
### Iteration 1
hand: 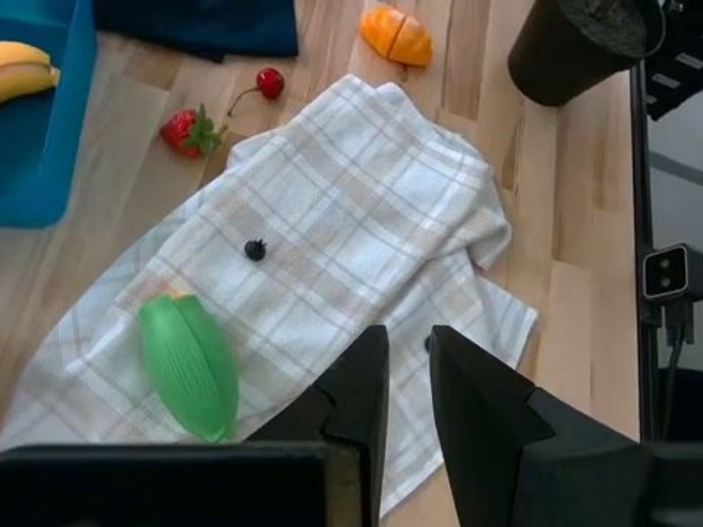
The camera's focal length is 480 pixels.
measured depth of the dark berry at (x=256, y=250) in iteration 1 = 32.9 cm.

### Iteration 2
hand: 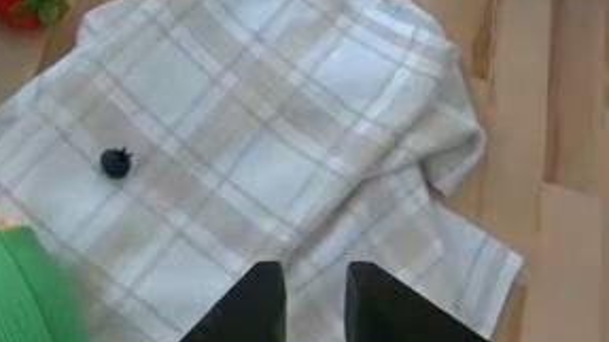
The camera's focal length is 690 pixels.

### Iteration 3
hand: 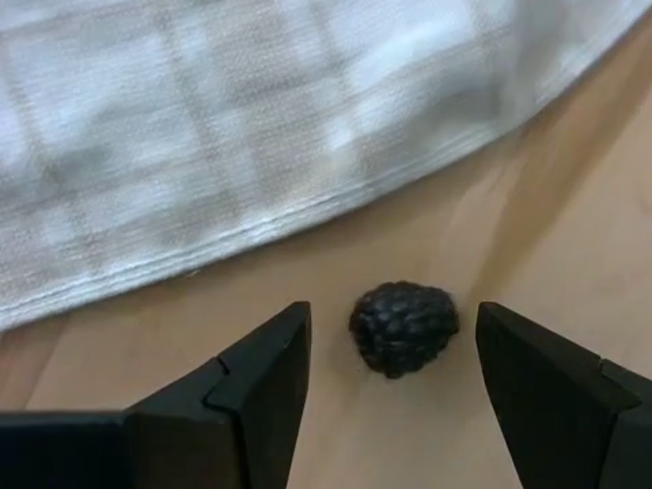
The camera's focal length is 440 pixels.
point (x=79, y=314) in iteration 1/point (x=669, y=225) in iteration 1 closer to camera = Point (x=79, y=314) in iteration 1.

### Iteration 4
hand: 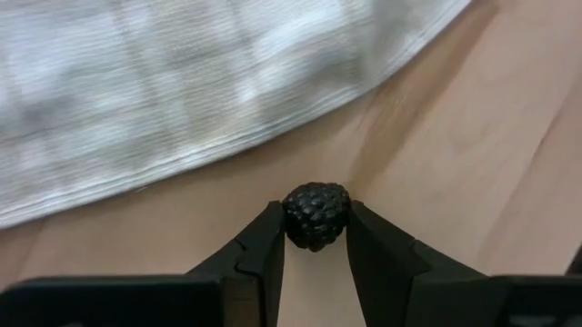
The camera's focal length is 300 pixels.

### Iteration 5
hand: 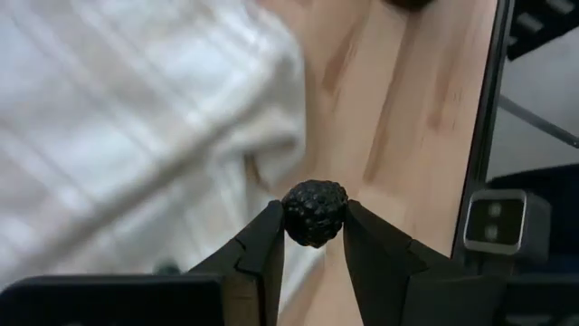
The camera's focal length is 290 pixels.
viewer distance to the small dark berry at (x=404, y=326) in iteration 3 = 10.9 cm.
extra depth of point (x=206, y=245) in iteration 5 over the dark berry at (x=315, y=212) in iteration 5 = 8.5 cm.
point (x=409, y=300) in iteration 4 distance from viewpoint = 6.0 cm.
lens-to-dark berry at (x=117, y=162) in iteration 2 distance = 32.4 cm.
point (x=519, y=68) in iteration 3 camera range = 10.8 cm.
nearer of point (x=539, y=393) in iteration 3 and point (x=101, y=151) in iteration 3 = Point (x=539, y=393) in iteration 3.
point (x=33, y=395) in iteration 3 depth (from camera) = 11.7 cm.
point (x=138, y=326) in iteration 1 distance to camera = 29.3 cm.
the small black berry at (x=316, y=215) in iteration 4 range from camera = 9.7 cm.
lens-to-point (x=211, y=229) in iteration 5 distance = 18.4 cm.
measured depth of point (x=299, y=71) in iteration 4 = 10.2 cm.
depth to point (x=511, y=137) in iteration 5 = 153.5 cm.
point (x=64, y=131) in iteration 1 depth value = 31.5 cm.
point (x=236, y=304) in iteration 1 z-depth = 31.8 cm.
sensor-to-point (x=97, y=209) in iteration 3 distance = 11.1 cm.
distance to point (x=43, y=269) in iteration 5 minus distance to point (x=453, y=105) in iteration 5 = -12.0 cm.
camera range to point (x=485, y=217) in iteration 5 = 22.7 cm.
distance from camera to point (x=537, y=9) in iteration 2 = 48.6 cm.
